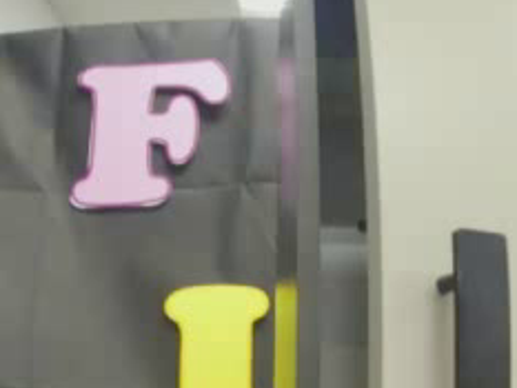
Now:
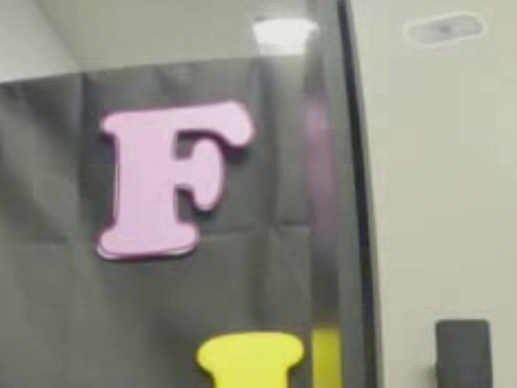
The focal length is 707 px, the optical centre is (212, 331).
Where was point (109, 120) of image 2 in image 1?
[88, 74]
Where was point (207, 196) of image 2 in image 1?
[181, 150]
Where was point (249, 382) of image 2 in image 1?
[214, 333]
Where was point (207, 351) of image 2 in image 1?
[174, 301]
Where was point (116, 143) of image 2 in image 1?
[94, 96]
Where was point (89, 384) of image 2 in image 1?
[57, 332]
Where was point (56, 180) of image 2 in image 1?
[33, 131]
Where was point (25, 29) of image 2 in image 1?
out of view
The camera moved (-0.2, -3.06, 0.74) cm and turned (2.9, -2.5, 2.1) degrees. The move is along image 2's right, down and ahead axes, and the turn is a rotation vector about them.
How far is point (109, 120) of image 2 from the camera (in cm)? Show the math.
Same point in image 1: (88, 74)
Lens distortion: too large to triangulate
Estimated depth ≈ 136.0 cm
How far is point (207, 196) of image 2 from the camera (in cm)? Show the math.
Same point in image 1: (181, 150)
Lens distortion: too large to triangulate
Estimated depth ≈ 127.9 cm
